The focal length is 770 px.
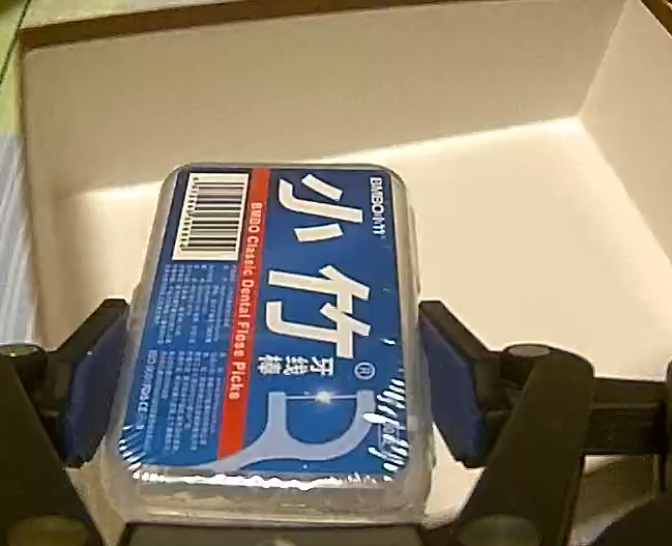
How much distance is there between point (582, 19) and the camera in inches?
16.39

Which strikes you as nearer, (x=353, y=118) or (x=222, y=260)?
(x=222, y=260)

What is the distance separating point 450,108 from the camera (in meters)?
0.442

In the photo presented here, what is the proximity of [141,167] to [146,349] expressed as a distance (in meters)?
0.293

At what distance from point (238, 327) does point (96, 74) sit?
25.3 cm

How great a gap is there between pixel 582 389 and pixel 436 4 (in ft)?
1.037

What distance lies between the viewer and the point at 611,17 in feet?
1.388

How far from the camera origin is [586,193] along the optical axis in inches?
18.04

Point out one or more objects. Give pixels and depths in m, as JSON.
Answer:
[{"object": "empty white tray", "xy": [602, 103], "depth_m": 0.467}, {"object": "dental floss pick box", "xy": [280, 326], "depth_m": 0.124}]

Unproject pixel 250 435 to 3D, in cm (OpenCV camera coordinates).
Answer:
(-1.2, 2.4, 11.0)

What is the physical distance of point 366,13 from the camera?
362mm

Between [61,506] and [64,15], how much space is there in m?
0.492

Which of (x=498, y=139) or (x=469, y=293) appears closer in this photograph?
(x=469, y=293)

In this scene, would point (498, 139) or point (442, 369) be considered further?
point (498, 139)

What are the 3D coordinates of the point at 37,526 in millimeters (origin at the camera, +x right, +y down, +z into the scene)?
(-26, 24, 65)

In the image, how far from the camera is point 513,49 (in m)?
0.417

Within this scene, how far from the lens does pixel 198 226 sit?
13.9cm

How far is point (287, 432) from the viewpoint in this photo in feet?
0.361
